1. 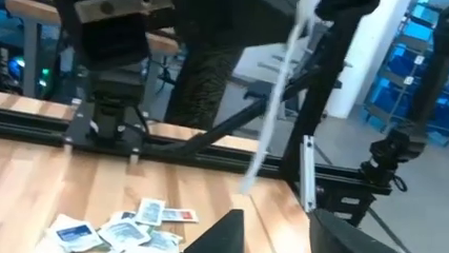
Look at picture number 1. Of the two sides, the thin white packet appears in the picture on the left.
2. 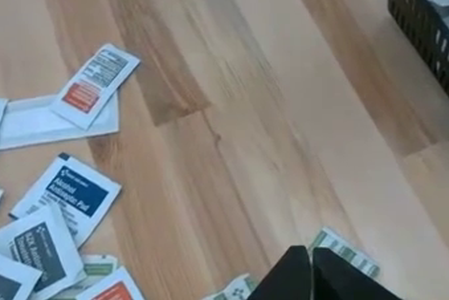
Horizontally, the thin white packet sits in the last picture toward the left.
